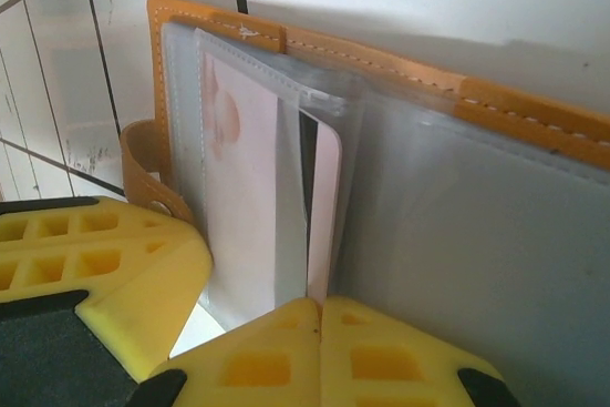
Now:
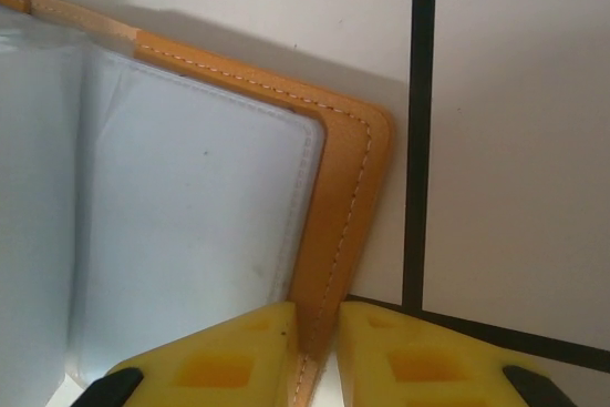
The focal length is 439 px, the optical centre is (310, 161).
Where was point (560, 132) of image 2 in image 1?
out of view
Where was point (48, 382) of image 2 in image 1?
hidden
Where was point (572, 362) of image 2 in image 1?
out of view
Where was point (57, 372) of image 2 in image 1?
hidden
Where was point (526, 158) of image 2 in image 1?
out of view
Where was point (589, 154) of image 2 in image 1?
out of view
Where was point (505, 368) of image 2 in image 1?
on the gripper
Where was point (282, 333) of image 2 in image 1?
on the gripper
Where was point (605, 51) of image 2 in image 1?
out of view
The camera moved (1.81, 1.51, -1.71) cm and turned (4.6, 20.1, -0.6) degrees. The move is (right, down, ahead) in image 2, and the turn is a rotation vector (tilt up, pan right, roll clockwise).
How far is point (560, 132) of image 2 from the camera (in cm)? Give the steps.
Same point in image 1: out of view, so can't triangulate
Depth ≈ 6.8 cm
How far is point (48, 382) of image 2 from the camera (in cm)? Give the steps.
Same point in image 1: hidden, so can't triangulate
Depth ≈ 11.9 cm
